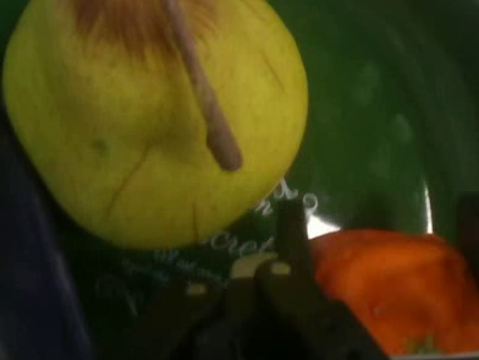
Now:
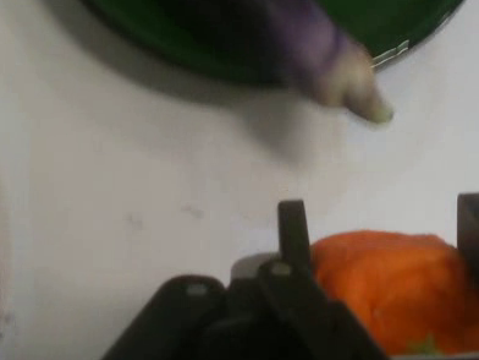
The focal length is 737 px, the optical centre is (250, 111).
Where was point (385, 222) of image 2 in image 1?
out of view
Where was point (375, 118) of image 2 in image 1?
out of view
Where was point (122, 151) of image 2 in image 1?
out of view
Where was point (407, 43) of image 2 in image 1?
out of view
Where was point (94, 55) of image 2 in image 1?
out of view
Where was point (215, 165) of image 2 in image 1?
out of view
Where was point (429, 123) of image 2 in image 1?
out of view
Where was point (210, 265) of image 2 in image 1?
out of view
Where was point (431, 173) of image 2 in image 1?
out of view
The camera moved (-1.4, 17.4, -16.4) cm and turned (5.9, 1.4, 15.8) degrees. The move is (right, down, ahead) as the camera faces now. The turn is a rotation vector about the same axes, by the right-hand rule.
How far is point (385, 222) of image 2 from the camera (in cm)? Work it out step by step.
In image 1: out of view, so can't triangulate
Depth: about 34.2 cm
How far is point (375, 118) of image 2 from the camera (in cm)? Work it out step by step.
In image 1: out of view, so can't triangulate
Depth: about 29.2 cm
